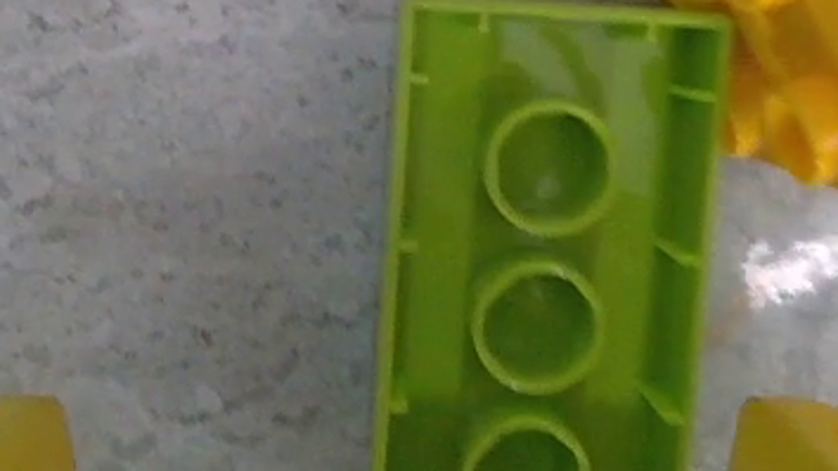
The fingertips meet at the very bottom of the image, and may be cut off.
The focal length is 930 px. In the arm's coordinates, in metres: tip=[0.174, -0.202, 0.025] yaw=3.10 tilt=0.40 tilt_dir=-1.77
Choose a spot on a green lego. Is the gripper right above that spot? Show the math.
Green lego: at (557, 124)
Where the gripper would land: (397, 428)
Offset right in the image ≈ 0.016 m
Offset up in the image ≈ 0.033 m
Image right, in the arm's axes = (cos(yaw), sin(yaw)) = (cos(3.10), sin(3.10)) = (-0.999, 0.042)
Image up, in the arm's axes = (-sin(yaw), cos(yaw)) = (-0.042, -0.999)
Move = offset right * image right + offset up * image up = 0.016 * (-0.999, 0.042) + 0.033 * (-0.042, -0.999) = (-0.017, -0.032) m
Goal = tip + move = (0.174, -0.202) + (-0.017, -0.032) = (0.157, -0.234) m
Distance to move = sqrt((-0.017)^2 + (-0.032)^2) = 0.036 m
Lined up (within 0.02 m)? 0.036 >= 0.02, so no
